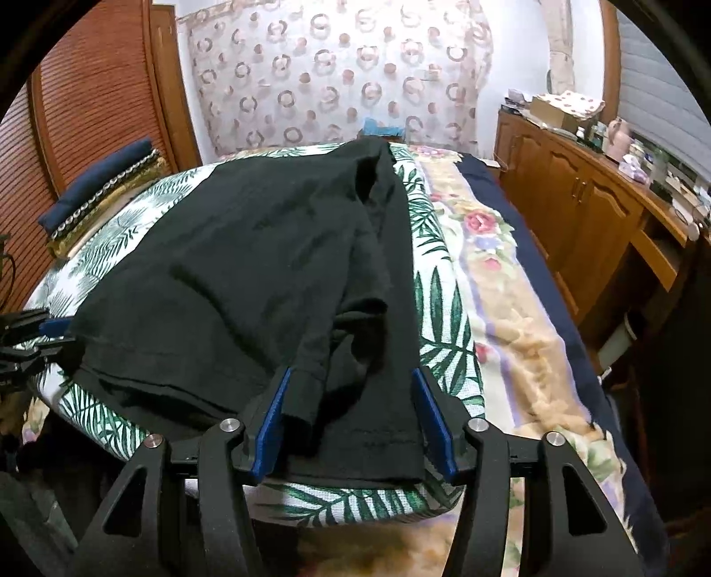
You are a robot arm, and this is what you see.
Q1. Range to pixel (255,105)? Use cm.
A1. 160.6 centimeters

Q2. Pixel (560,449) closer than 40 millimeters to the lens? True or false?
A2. false

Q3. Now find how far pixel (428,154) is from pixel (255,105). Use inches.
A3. 55.7 inches

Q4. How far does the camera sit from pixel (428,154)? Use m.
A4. 1.166 meters

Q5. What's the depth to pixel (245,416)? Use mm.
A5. 81 millimeters

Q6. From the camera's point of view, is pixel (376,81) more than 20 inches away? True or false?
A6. true

